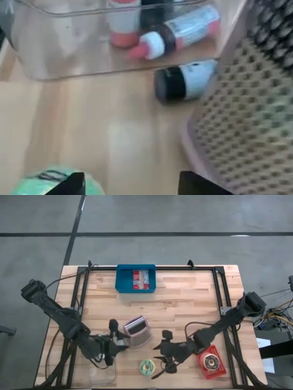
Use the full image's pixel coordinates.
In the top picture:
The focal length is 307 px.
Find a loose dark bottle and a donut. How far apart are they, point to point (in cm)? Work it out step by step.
Loose dark bottle: pixel (181, 77), depth ≈ 29.2 cm
Donut: pixel (28, 192), depth ≈ 23.0 cm
Difference across the image ≈ 16.3 cm
Depth difference = 29.2 - 23.0 = 6.2 cm
Distance = √(difference across the image² + depth difference²) = √(16.3² + 6.2²) = 17.4 cm
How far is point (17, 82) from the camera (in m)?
0.339
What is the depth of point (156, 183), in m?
0.262
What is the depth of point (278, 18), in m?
0.157
